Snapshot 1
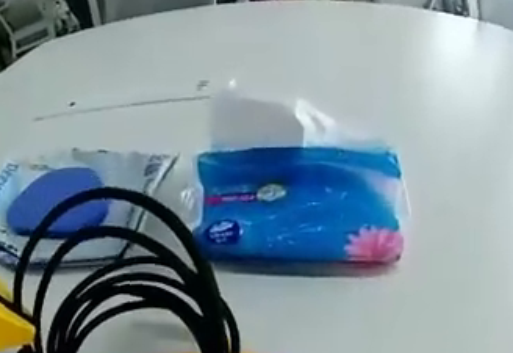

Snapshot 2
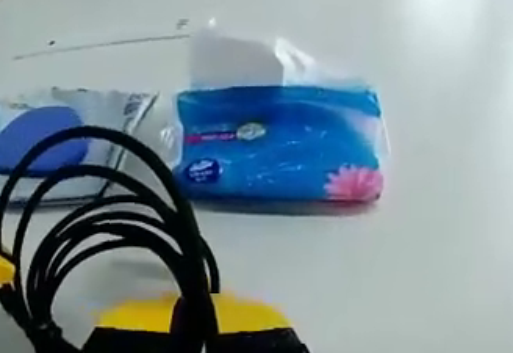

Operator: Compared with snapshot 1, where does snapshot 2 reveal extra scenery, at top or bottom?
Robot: bottom
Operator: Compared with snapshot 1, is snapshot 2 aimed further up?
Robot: no
